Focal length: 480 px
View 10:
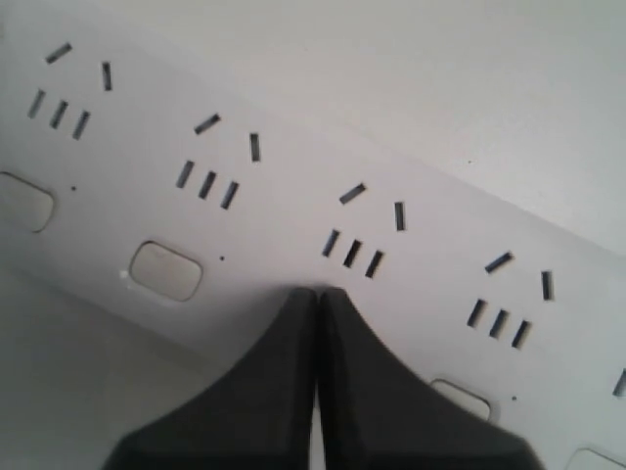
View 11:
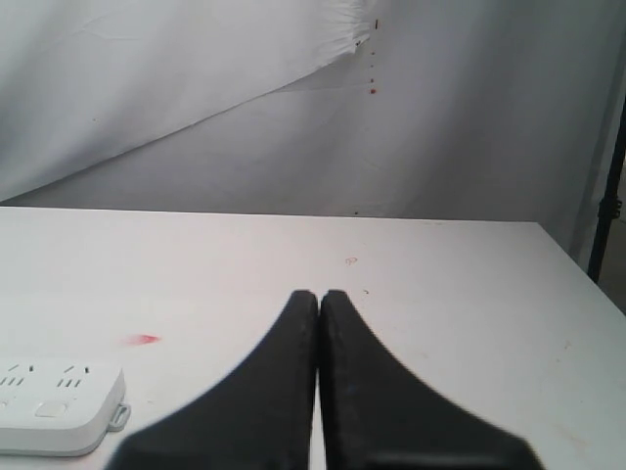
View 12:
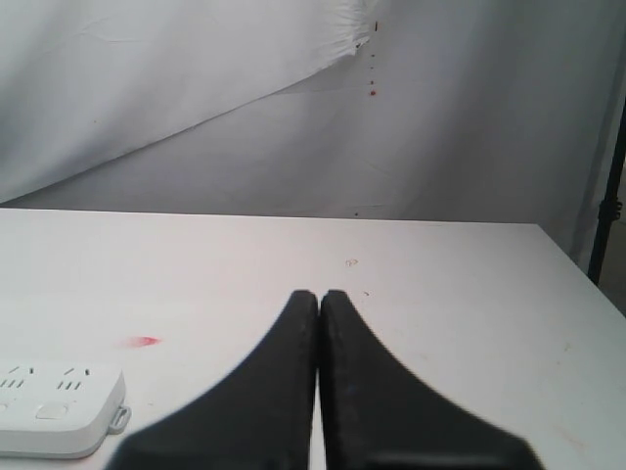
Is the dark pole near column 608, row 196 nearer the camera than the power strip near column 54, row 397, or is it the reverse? power strip
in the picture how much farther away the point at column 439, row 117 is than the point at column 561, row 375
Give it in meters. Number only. 0.416
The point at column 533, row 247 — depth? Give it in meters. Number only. 0.626
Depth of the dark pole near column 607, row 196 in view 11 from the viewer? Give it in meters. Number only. 0.820
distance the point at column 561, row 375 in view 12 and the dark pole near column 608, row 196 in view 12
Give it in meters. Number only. 0.526
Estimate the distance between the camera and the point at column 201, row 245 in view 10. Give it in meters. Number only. 0.127
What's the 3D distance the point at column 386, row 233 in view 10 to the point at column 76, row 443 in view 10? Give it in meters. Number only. 0.104
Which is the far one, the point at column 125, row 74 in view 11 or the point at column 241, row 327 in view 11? point at column 125, row 74 in view 11
